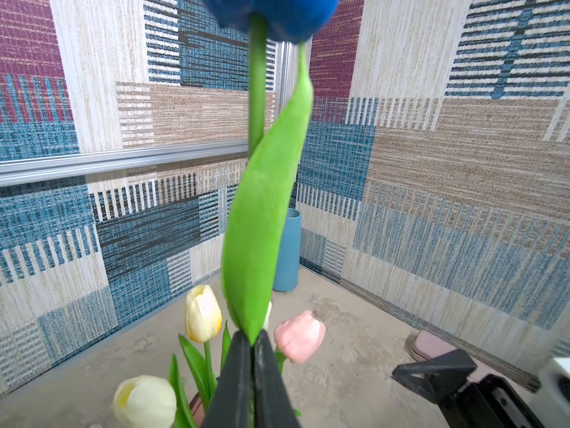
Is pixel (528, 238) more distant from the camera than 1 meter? no
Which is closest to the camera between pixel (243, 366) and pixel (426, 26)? pixel (243, 366)
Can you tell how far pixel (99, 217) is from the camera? 0.447 meters
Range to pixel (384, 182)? 0.670 meters
